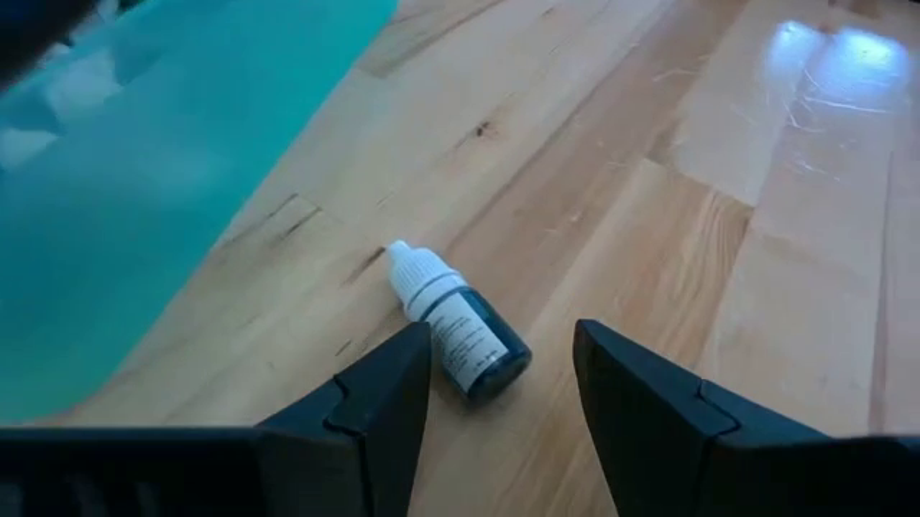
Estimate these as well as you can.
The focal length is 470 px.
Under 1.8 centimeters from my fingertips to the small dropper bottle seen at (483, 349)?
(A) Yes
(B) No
A
